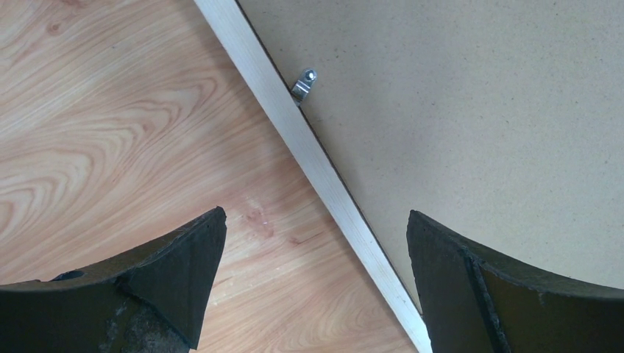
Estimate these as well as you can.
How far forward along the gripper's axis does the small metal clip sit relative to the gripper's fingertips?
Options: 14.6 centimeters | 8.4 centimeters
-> 8.4 centimeters
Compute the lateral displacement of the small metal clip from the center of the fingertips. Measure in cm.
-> 0.8 centimeters left
